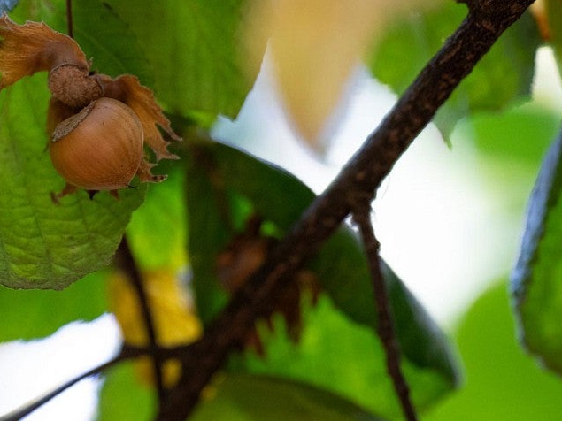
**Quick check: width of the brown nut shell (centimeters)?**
1.5

